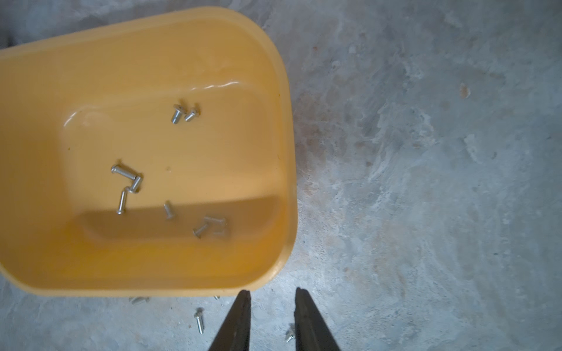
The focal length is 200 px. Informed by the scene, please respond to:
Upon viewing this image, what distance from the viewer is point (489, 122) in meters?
0.16

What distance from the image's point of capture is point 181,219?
0.20 m

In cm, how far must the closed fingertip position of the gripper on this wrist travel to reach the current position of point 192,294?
7.1

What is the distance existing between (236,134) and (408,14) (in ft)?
0.54

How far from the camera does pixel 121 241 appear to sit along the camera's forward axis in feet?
0.70

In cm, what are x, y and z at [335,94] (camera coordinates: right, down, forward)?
(5.4, -7.4, 17.1)

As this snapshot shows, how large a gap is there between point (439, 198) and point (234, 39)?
0.20m

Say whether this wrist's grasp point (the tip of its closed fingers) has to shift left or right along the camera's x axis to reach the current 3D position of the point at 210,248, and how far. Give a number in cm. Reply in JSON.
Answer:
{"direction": "left", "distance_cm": 6.0}

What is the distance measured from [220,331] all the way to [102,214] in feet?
0.72

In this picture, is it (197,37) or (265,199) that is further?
(265,199)

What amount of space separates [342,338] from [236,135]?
0.21m

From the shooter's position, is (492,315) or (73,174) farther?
(73,174)

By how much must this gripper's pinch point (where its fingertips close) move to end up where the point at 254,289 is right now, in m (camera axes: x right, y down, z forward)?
(-0.012, 0.012, 0.034)

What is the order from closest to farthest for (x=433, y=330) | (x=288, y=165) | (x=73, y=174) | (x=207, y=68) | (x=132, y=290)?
(x=288, y=165)
(x=132, y=290)
(x=207, y=68)
(x=433, y=330)
(x=73, y=174)

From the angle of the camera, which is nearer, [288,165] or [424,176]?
[288,165]

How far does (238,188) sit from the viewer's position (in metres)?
0.19

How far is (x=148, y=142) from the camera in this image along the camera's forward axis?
0.19m

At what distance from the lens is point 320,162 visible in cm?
18.0

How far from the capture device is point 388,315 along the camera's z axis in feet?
0.62

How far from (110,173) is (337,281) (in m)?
0.25

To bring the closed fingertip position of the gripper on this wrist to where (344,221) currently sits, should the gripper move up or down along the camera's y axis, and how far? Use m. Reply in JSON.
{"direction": "up", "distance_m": 0.020}

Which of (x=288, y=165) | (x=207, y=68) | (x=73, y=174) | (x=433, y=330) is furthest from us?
(x=73, y=174)

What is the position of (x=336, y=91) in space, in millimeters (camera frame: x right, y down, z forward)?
(56, -76, 170)

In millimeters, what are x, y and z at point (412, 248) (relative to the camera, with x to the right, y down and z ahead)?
(127, 53, 178)

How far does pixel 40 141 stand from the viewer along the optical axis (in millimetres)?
190

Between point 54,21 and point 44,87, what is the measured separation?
8.9 centimetres

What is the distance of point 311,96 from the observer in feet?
0.57
